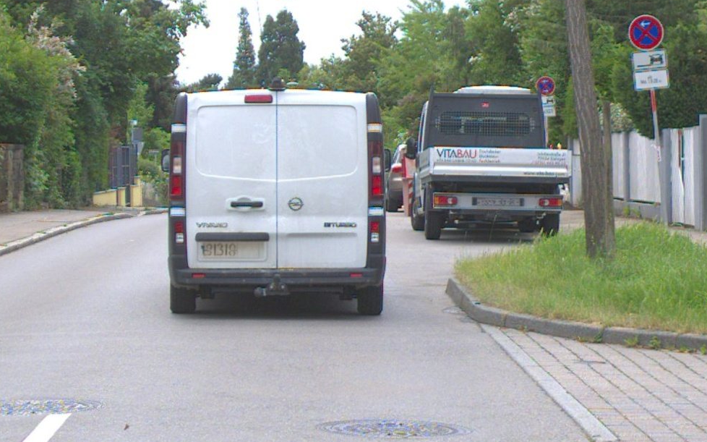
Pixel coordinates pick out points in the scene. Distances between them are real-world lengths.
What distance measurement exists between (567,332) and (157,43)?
50265 mm

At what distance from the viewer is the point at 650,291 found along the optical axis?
739 inches

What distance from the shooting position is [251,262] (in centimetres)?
2017

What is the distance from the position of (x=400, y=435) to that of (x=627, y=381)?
3085mm

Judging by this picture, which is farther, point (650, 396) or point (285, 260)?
point (285, 260)

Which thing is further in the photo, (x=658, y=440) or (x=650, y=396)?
(x=650, y=396)

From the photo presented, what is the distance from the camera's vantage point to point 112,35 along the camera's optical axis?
65.5 metres

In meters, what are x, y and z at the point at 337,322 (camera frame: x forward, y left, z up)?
(20.27, 0.13, -0.82)

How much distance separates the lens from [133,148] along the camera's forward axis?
77.5 metres

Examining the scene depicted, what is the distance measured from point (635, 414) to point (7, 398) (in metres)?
3.58

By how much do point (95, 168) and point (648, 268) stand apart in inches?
1767

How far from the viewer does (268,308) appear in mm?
21444

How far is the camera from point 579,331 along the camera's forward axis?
1898 centimetres

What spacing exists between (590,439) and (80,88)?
4543 cm

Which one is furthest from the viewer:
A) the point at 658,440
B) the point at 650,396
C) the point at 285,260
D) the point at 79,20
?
the point at 79,20

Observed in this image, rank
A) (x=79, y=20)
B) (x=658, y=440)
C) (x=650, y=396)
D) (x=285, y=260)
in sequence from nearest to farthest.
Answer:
1. (x=658, y=440)
2. (x=650, y=396)
3. (x=285, y=260)
4. (x=79, y=20)

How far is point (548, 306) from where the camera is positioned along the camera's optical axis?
19.7 metres

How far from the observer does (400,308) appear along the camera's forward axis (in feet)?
68.6

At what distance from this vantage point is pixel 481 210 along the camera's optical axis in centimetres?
3701

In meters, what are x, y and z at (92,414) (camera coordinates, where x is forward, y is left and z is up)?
(13.38, 1.41, -1.04)

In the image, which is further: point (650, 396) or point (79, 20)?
point (79, 20)

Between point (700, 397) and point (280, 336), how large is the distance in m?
4.75

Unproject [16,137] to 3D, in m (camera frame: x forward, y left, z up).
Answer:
(53.16, 7.24, 1.79)
